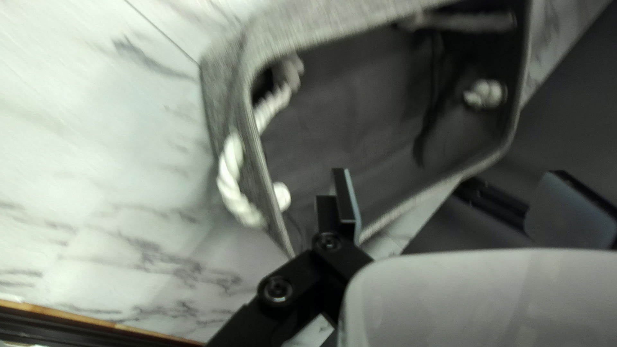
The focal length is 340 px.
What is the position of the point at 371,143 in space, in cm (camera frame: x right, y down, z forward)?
(9.5, -4.3, 44.5)

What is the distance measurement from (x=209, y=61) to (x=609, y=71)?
650 millimetres

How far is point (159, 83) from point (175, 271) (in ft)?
0.699

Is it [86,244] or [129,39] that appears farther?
[86,244]

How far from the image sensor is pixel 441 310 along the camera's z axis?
67 millimetres

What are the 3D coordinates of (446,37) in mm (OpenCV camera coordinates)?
(182, -171, 417)

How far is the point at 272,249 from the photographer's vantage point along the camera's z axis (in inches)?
17.69

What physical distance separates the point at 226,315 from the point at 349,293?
1.416 feet

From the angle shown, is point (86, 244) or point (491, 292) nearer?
point (491, 292)

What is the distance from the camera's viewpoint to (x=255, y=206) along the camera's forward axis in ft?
0.904

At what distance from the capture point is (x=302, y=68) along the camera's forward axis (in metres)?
0.348

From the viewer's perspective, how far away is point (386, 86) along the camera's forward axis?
421 millimetres

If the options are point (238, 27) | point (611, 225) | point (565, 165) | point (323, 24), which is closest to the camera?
point (611, 225)

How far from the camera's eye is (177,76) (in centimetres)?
30.1

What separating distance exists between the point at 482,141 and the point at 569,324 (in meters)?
0.394

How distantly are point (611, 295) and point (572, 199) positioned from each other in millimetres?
71

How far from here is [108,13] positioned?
0.849 ft

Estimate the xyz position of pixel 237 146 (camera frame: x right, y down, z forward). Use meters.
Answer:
(-0.046, -0.023, 0.257)

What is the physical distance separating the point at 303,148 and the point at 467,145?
206 millimetres

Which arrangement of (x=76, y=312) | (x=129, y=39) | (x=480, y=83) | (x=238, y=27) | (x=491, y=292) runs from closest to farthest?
1. (x=491, y=292)
2. (x=129, y=39)
3. (x=238, y=27)
4. (x=76, y=312)
5. (x=480, y=83)

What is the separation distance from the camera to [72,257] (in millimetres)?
324

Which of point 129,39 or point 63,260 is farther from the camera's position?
point 63,260

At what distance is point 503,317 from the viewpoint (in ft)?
0.213
